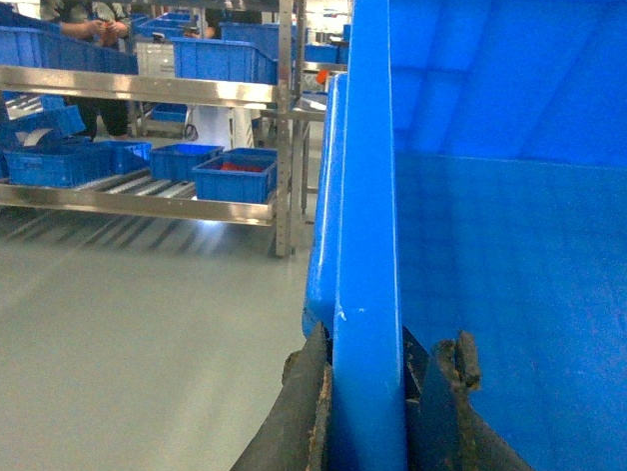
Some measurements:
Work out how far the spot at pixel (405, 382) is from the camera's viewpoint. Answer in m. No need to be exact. 0.08 m.
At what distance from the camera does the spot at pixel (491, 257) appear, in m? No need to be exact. 0.28 m.
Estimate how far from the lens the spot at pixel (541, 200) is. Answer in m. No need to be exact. 0.30 m.
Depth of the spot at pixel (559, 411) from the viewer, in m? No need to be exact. 0.22 m.
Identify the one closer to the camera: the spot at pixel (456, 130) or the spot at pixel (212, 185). The spot at pixel (456, 130).
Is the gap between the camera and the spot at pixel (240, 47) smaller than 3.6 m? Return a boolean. True
